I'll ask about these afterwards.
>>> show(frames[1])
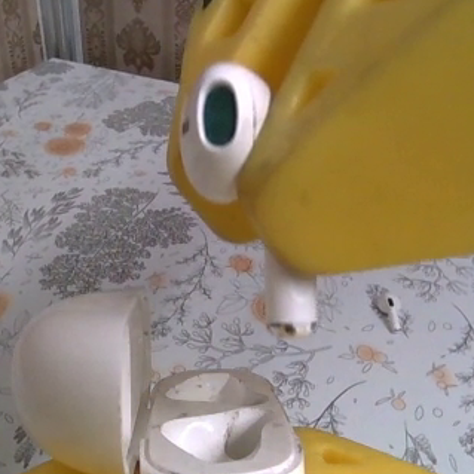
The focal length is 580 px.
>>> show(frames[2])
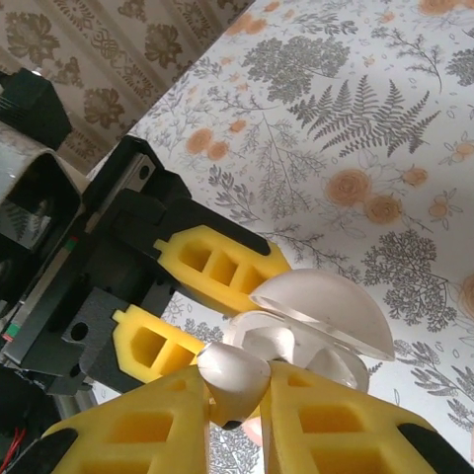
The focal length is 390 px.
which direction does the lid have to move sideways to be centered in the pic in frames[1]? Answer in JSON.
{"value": "right"}
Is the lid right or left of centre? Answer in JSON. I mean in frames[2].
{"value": "right"}
